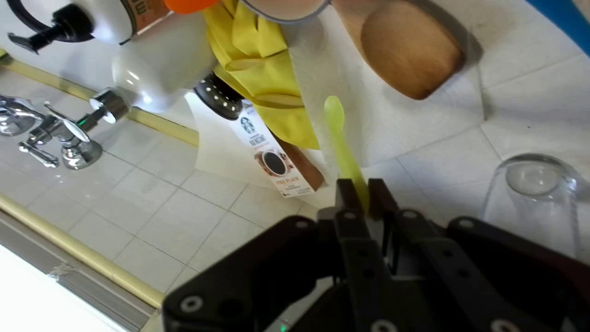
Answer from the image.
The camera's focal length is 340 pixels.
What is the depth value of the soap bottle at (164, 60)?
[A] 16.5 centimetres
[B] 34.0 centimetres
B

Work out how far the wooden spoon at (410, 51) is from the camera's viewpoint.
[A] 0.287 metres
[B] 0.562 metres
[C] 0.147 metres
A

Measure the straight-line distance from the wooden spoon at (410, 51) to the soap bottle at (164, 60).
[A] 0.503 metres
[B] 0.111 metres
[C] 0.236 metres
C

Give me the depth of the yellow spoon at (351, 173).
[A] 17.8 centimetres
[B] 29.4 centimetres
A

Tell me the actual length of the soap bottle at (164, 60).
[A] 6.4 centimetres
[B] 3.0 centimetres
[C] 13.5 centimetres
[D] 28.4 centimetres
C

